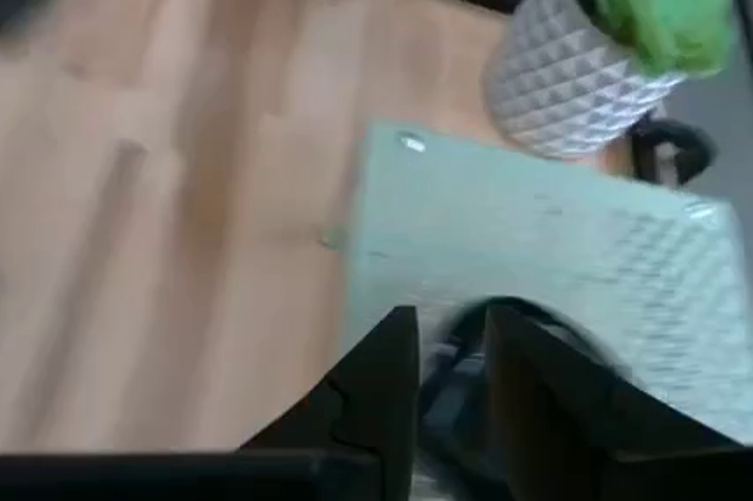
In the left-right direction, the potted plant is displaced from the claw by 5.0 inches right.
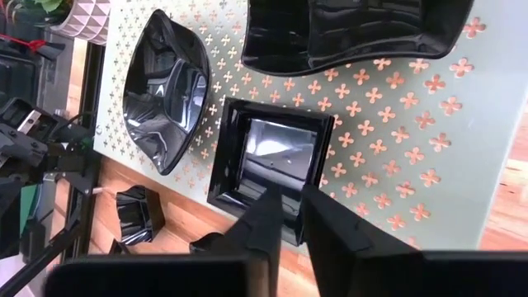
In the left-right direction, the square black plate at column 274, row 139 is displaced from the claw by 0.3 inches left.
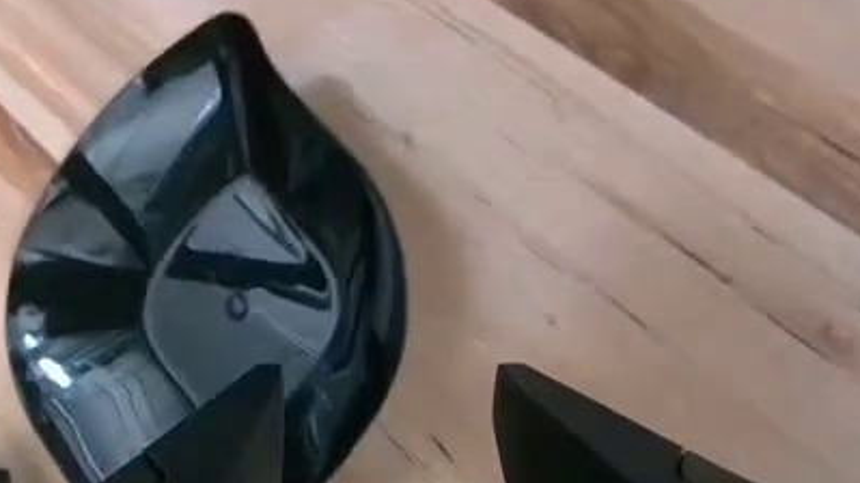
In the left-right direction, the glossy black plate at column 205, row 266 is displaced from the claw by 1.3 inches left.
